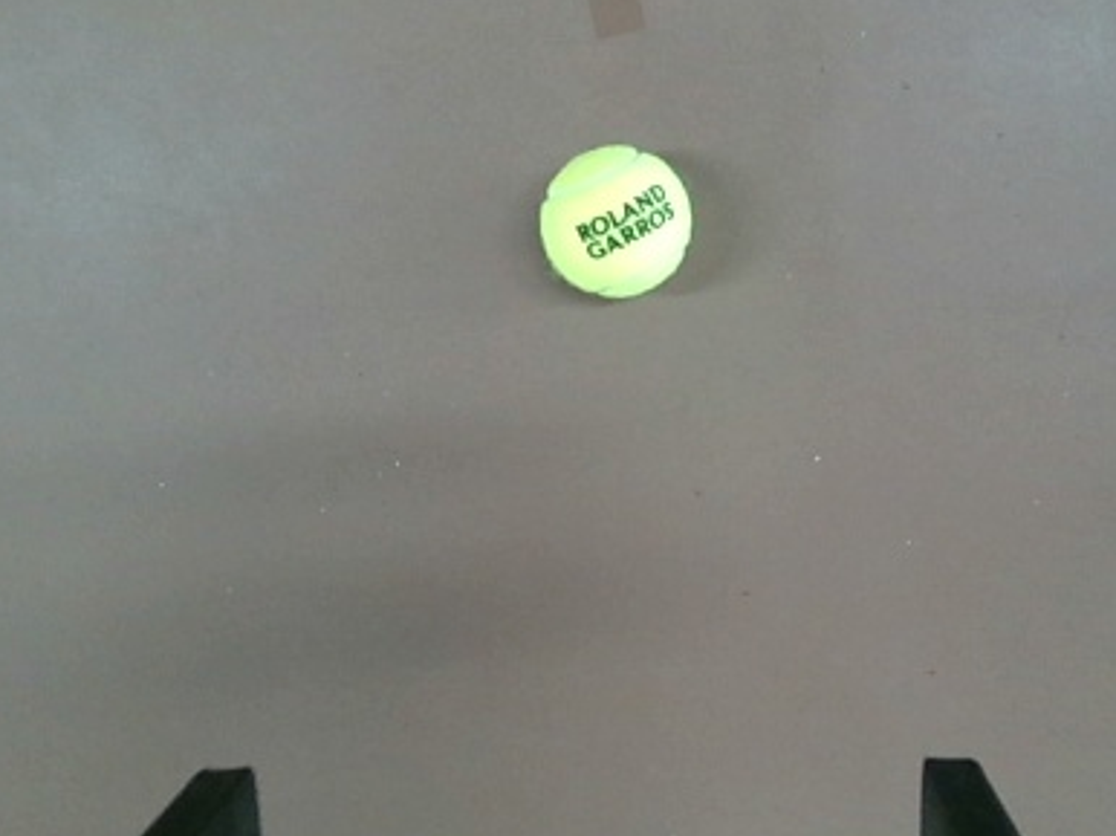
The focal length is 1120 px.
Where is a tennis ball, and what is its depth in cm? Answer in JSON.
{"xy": [617, 209], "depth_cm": 48.3}
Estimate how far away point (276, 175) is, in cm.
55.4
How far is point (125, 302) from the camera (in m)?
0.568
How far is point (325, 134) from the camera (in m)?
0.549
